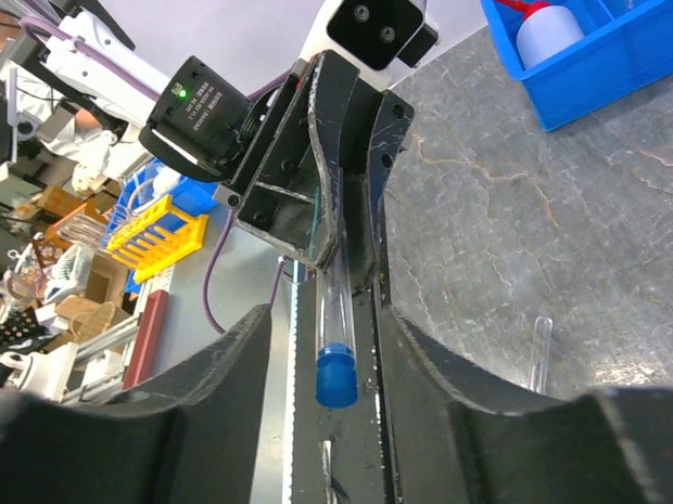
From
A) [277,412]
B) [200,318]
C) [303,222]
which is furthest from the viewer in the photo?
[200,318]

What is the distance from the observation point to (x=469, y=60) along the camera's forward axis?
1.895 feet

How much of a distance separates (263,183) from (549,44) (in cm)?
36.7

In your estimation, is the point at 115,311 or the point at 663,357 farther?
the point at 115,311

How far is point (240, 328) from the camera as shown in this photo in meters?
0.116

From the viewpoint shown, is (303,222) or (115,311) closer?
(303,222)

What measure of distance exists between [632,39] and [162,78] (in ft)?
1.321

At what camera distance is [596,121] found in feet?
1.361

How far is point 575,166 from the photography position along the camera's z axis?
1.337 feet

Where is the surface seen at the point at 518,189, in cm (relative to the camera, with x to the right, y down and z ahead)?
(18.7, -6.5, 43.7)

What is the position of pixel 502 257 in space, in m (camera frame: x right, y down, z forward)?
(0.161, 0.005, 0.414)

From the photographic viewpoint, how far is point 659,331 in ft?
1.007

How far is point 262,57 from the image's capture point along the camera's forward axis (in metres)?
0.692

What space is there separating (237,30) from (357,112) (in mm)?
532

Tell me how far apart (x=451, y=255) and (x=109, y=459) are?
437 mm

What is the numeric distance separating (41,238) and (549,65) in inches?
131.23

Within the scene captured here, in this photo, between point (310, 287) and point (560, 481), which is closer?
point (560, 481)

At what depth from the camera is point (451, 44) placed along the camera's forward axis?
0.634 meters

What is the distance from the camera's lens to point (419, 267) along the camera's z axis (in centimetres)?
47.1

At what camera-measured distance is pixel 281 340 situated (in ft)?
1.833

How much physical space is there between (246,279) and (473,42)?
479 millimetres

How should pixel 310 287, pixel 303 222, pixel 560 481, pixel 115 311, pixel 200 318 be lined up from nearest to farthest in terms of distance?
1. pixel 560 481
2. pixel 303 222
3. pixel 310 287
4. pixel 200 318
5. pixel 115 311

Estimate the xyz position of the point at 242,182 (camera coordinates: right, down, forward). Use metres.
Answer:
(-0.049, -0.036, 0.223)
